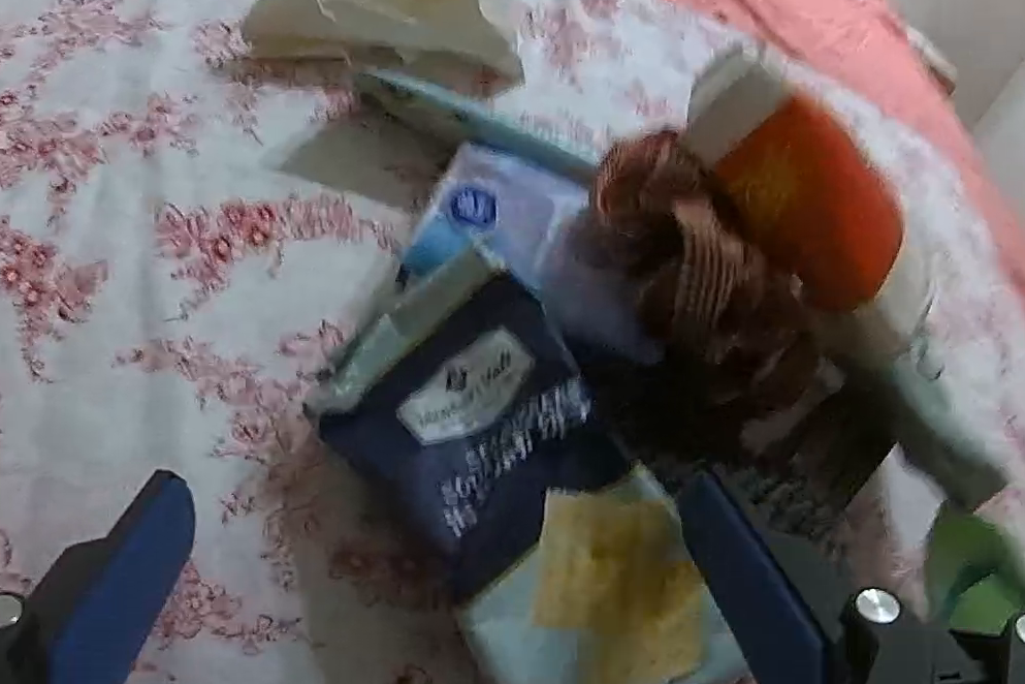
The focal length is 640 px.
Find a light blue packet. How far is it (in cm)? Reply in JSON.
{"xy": [590, 659], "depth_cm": 10.1}
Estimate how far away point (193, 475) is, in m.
0.132
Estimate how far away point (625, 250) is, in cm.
15.6
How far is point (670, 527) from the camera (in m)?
0.110
